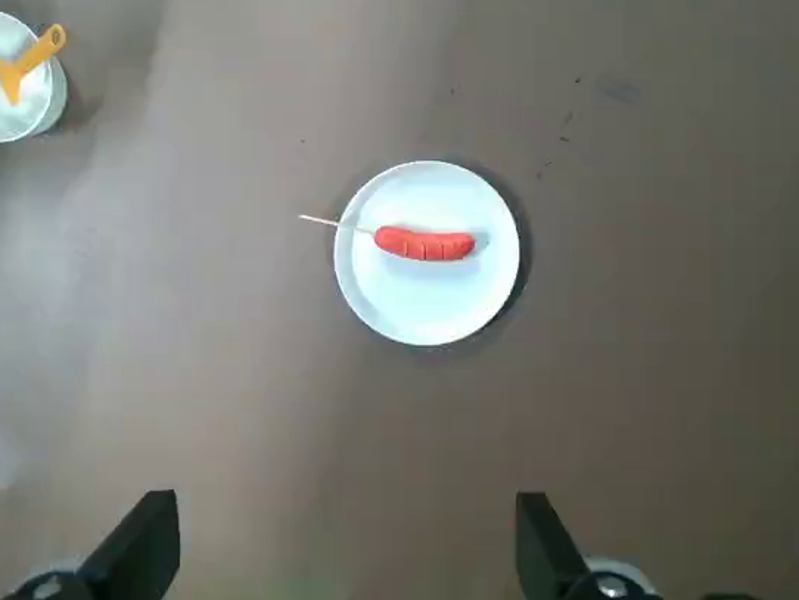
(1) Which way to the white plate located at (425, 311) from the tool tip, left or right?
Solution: right
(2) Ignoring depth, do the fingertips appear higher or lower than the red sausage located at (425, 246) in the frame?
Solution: lower
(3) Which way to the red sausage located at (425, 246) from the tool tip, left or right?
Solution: right
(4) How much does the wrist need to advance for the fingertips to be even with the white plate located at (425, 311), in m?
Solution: 0.439m
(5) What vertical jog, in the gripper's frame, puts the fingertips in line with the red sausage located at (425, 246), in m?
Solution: up by 0.057m
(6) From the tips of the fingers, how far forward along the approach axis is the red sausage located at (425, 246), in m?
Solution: 0.410m
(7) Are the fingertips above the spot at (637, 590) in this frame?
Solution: yes
